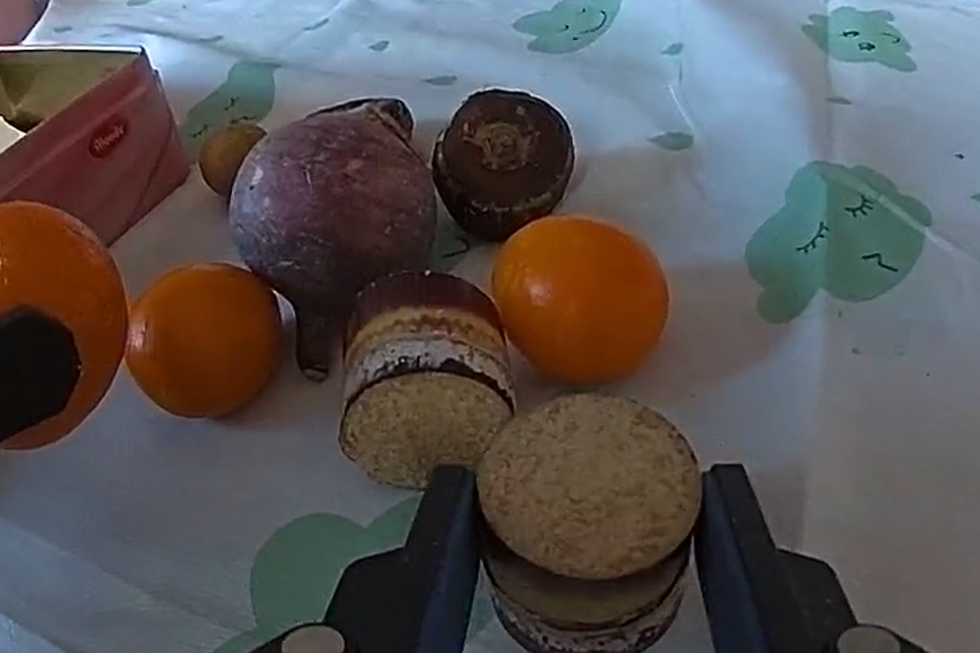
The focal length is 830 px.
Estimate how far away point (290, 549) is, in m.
0.15
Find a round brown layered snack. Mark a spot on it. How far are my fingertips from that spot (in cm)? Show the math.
Where the fingertips would meet: at (588, 504), depth ≈ 12.9 cm
Round brown layered snack: at (589, 482), depth ≈ 11.5 cm
Ahead = object depth − fingertip depth = 11.5 − 12.9 = -1.4 cm
Right of the fingertips ≈ 0.0 cm
Down from the fingertips ≈ -0.7 cm
Distance = √(ahead² + right² + down²) = √((-1.4)² + 0.0² + (-0.7)²) = 1.6 cm
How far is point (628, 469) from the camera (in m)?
0.12
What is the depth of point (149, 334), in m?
0.17
